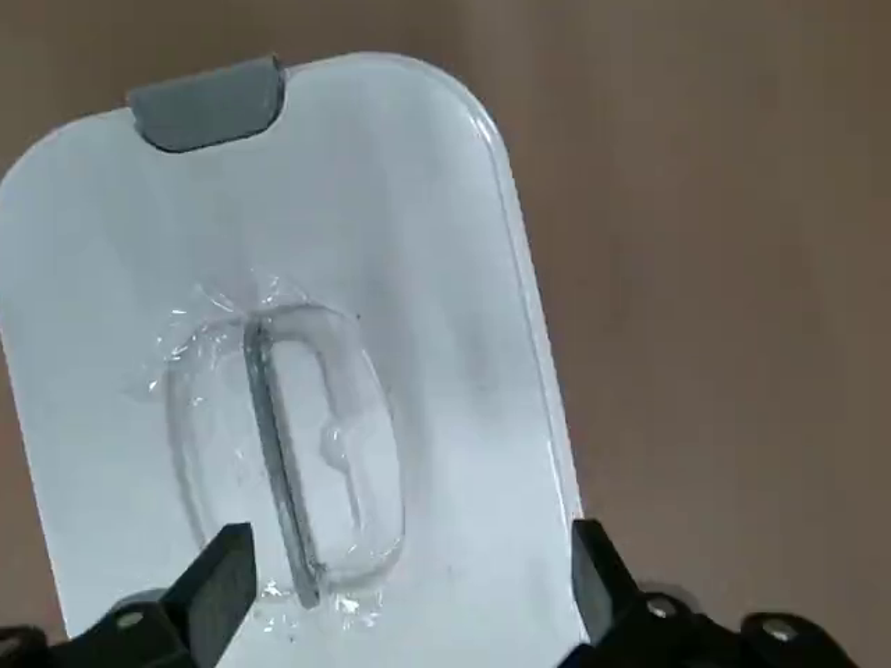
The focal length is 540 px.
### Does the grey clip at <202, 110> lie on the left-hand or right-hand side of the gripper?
left

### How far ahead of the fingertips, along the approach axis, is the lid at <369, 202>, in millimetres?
77

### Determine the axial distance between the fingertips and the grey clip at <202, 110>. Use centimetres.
7.9

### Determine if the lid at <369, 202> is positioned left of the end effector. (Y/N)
Y

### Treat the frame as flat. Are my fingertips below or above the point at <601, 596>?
above

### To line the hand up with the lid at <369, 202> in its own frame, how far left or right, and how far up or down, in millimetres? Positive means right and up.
[-24, 101]

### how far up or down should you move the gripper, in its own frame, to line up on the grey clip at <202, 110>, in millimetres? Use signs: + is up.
139

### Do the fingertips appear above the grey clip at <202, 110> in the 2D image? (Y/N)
N

